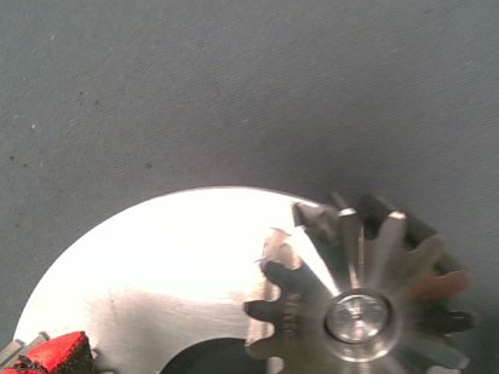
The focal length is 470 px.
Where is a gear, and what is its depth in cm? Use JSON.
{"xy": [360, 316], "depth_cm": 9.9}
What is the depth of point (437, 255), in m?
0.096
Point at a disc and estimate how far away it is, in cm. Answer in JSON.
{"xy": [155, 283], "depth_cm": 13.2}
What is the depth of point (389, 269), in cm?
9.7
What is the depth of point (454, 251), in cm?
13.5
